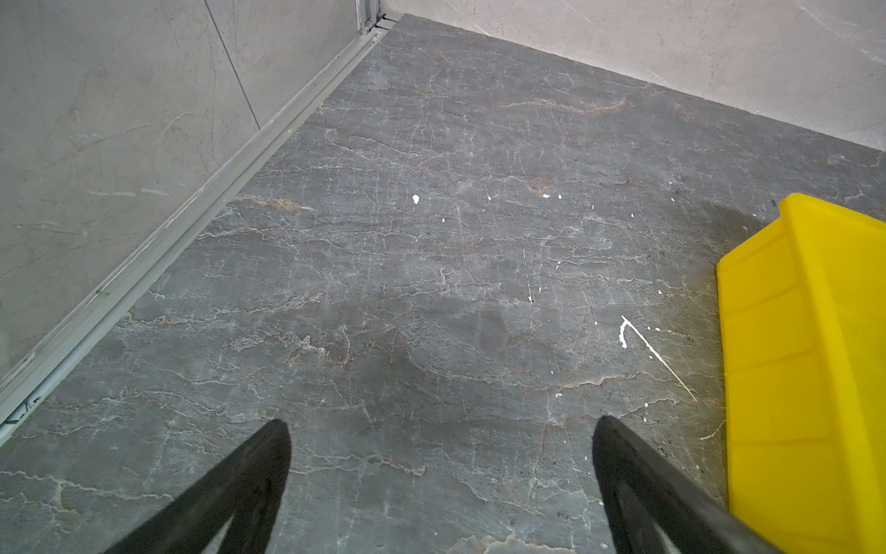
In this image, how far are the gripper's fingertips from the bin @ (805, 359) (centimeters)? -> Around 22 cm
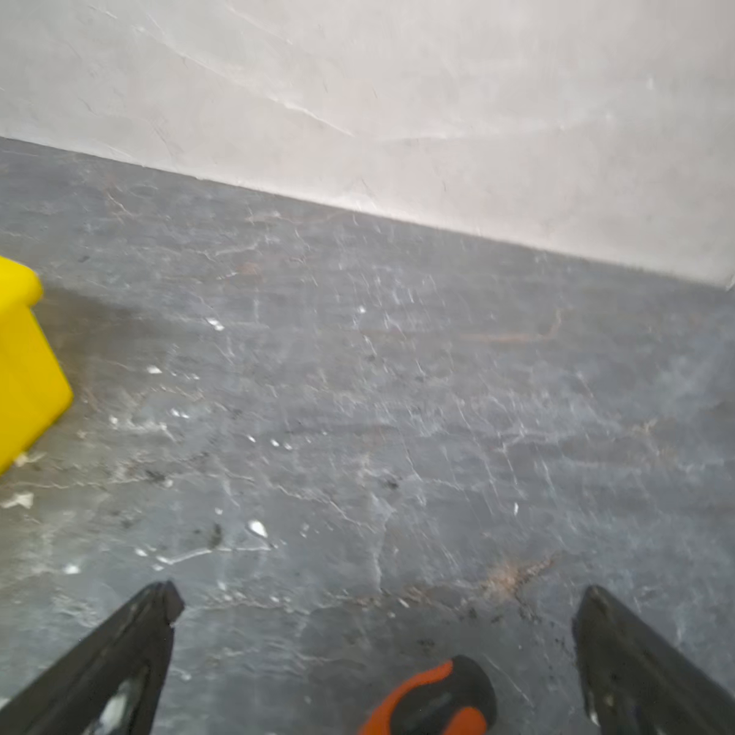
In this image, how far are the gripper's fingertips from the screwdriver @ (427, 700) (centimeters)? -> Around 7 cm
